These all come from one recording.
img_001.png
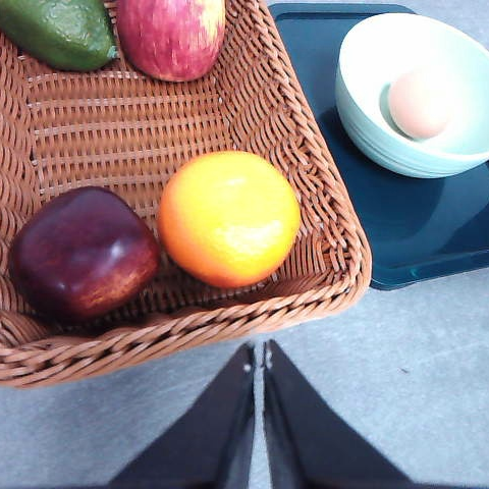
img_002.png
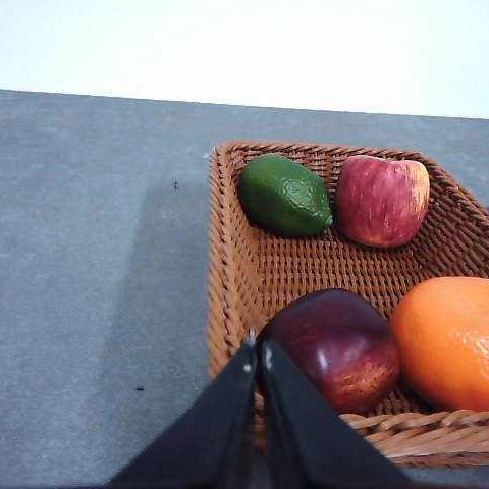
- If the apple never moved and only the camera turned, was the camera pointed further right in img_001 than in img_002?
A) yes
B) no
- A)
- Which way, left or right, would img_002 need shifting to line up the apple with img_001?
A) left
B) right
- A)
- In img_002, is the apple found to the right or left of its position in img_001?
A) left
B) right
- B)
